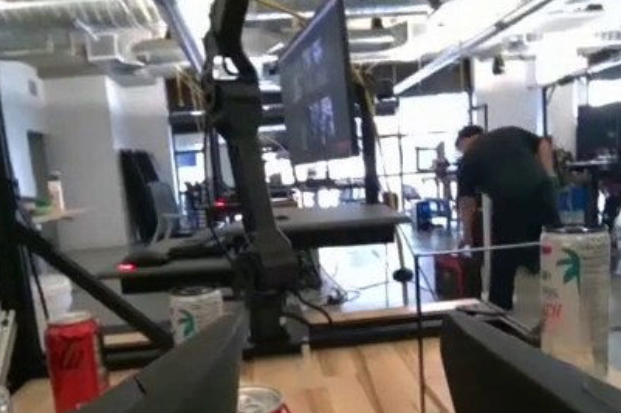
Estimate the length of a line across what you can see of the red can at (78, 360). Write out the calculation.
Physical size ≈ 6.1 cm
Edge pixels: (48, 365), (103, 357)
Apparent size = √((103 - 48)² + (365 - 357)²) = 56 px
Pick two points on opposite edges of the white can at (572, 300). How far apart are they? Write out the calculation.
Physical size ≈ 5.8 cm
Edge pixels: (542, 300), (609, 300)
Apparent size = 609 - 542 = 67 px
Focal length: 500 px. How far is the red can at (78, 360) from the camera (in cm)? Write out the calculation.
Distance from the camera = focal length × physical size / apparent size = 500 × 6.1 / 56 = 54.5 cm
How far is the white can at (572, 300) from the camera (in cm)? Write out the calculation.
Distance from the camera = focal length × physical size / apparent size = 500 × 5.8 / 67 = 43.3 cm
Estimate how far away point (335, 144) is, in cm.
121.4
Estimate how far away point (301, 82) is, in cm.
141.7
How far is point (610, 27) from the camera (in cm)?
511.1
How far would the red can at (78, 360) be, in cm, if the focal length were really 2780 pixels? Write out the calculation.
Distance from the camera = focal length × physical size / apparent size = 2780 × 6.1 / 56 = 302.8 cm
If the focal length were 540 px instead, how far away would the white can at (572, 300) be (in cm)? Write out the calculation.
Distance from the camera = focal length × physical size / apparent size = 540 × 5.8 / 67 = 46.7 cm
